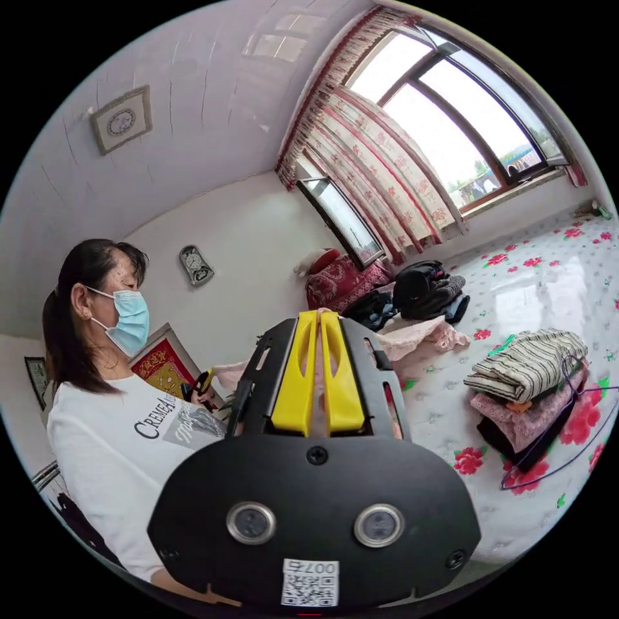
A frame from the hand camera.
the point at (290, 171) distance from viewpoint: 205.9 centimeters.
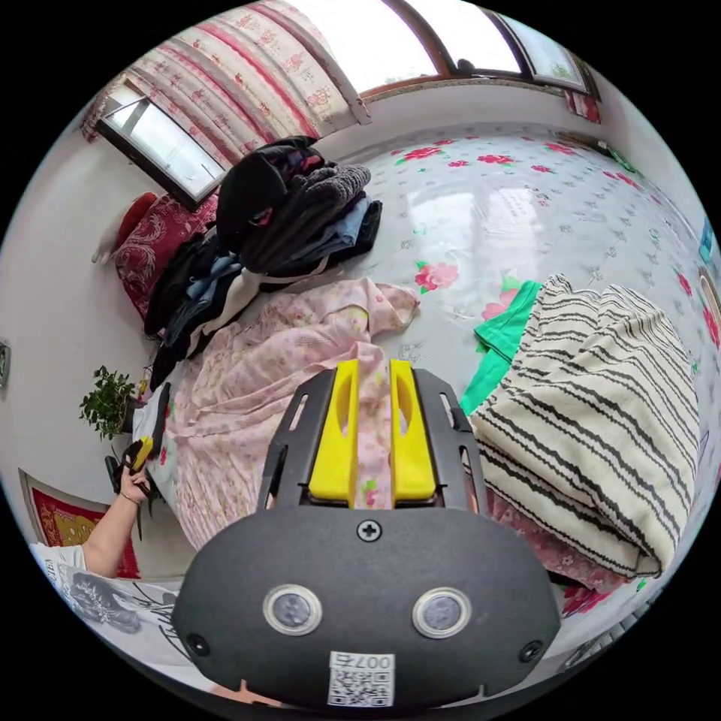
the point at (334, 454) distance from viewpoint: 7.0 centimeters.
